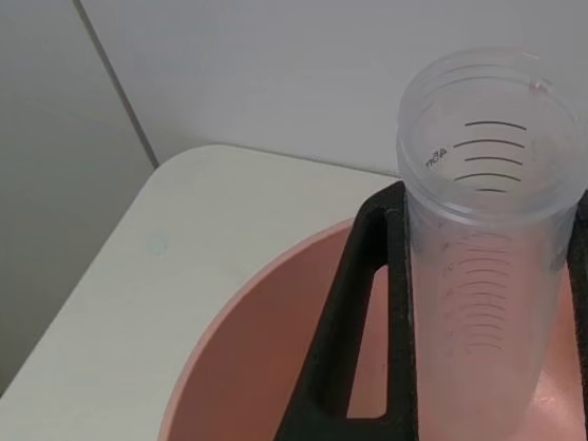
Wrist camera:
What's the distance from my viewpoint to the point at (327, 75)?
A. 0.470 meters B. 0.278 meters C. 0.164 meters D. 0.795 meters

B. 0.278 meters

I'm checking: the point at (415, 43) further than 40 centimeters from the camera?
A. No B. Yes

A. No

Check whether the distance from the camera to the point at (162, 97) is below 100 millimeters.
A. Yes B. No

B. No

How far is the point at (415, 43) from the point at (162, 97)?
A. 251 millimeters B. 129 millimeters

B. 129 millimeters

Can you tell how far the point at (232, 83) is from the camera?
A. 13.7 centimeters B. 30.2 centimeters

B. 30.2 centimeters

